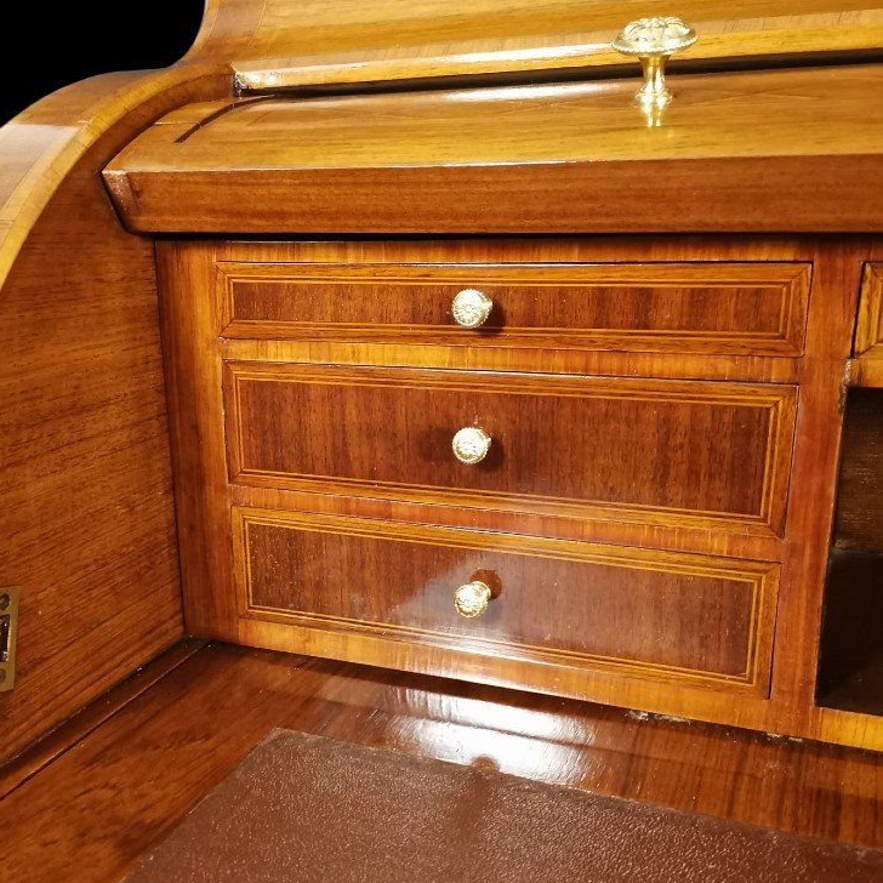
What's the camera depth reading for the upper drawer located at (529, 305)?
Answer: 0.632 m
